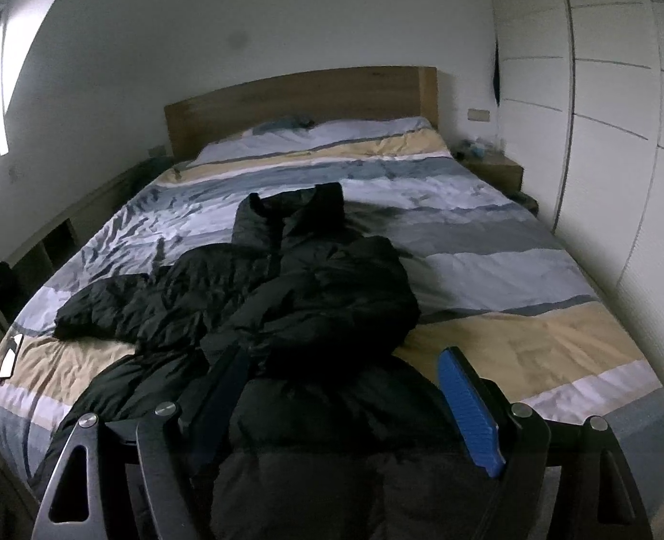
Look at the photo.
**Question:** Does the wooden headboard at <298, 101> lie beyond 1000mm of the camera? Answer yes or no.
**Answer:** yes

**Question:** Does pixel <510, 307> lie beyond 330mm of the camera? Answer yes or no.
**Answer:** yes

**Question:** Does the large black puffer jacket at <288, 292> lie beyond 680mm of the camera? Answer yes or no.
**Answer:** no

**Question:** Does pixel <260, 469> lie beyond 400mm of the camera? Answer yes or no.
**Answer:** no

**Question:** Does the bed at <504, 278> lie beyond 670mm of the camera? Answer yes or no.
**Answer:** no

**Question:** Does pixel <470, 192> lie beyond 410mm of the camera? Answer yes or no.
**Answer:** yes

